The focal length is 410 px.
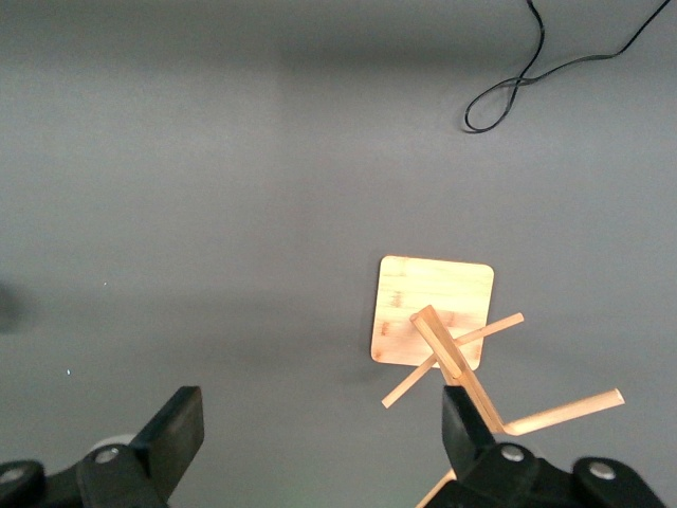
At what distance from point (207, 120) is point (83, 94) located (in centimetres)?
17.9

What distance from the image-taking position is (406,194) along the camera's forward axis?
1.888 feet

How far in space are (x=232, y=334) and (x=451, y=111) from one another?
0.451 m

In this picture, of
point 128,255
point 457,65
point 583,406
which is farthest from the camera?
point 128,255

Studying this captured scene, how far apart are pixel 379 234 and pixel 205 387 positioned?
14.16 inches

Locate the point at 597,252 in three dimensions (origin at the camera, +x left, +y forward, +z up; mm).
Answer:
(-365, 580, 5)

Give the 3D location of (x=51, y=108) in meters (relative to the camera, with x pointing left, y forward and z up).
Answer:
(0.408, 0.570, 0.207)

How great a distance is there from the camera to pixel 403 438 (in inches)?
25.23

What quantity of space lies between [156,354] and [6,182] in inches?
12.97

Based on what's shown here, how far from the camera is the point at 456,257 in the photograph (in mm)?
588

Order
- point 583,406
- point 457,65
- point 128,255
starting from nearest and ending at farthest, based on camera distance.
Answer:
point 583,406
point 457,65
point 128,255

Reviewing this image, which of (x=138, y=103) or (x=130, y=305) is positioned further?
(x=130, y=305)

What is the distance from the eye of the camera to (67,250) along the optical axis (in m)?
0.605

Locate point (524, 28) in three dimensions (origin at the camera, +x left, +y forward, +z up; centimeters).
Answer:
(-24.0, 53.3, 29.9)

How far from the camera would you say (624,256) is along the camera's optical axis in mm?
580

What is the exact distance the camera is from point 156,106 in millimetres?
565

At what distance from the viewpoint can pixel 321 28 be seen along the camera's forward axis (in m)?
0.541

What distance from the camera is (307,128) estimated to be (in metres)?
0.564

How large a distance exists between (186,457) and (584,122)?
2.020ft

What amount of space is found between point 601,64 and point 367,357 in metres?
0.516

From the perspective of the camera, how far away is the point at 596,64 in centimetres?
53.8

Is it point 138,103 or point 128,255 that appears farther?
point 128,255
